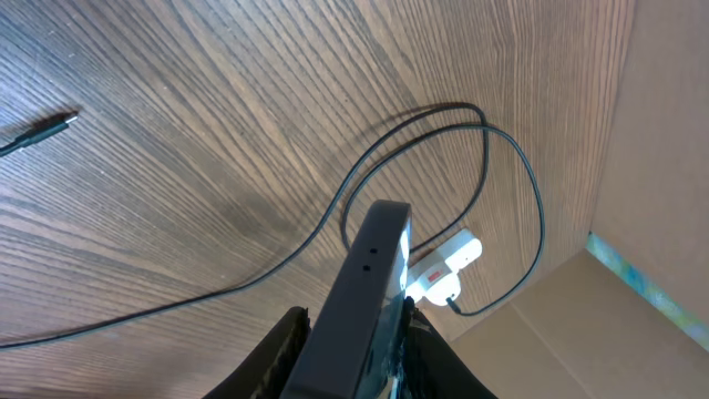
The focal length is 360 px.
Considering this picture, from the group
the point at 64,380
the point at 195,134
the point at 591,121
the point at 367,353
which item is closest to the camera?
the point at 367,353

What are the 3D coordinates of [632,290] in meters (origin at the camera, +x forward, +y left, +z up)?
(0.746, -0.579, -0.191)

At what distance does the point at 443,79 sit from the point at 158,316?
0.36 meters

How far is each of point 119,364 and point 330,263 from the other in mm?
250

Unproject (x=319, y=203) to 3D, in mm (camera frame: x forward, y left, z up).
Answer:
(360, 36, -3)

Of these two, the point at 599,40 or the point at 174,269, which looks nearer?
the point at 174,269

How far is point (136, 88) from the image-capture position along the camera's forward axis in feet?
0.74

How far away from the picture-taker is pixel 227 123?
10.48 inches

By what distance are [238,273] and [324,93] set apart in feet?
0.68

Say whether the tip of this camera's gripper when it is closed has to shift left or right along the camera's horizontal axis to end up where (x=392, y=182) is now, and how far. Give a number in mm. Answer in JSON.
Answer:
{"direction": "right", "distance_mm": 41}

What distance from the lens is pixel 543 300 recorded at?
0.80 metres

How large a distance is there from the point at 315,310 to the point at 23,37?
39.7cm

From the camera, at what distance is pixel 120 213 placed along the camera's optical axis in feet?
0.90

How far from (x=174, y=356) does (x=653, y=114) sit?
2.141 ft

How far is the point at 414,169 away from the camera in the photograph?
0.39m

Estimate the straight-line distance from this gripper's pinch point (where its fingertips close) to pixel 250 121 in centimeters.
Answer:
21.5

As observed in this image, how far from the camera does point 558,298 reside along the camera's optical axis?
0.79 metres

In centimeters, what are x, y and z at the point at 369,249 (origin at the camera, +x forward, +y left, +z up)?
(9.6, -0.4, -1.3)

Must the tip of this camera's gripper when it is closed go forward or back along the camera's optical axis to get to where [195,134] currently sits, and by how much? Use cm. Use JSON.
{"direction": "forward", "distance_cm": 16.6}

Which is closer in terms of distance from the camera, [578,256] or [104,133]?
[104,133]

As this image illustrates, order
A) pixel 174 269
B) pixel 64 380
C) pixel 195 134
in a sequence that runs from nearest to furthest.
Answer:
pixel 195 134 < pixel 174 269 < pixel 64 380

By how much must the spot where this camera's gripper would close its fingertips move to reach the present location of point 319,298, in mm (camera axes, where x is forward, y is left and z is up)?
(373, 46, -95)

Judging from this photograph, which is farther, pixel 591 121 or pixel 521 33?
pixel 591 121

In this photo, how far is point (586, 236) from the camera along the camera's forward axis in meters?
0.78

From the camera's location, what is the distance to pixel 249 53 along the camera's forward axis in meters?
0.24

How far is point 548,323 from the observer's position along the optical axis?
2.540 feet

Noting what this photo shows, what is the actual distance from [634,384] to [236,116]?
836mm
